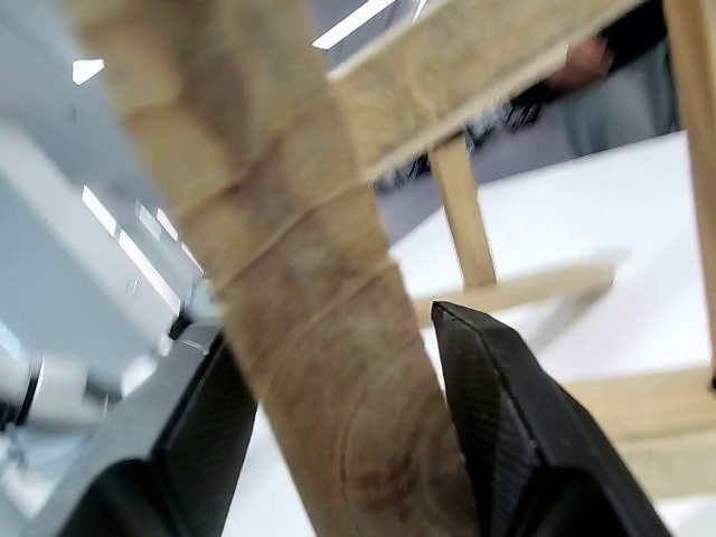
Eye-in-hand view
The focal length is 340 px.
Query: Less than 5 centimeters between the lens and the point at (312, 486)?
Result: no
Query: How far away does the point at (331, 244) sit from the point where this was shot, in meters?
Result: 0.064
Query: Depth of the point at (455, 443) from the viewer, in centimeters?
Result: 6.7
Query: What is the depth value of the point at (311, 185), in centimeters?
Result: 6.3
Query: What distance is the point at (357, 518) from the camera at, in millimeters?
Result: 67
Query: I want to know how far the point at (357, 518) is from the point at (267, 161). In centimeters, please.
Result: 7.0
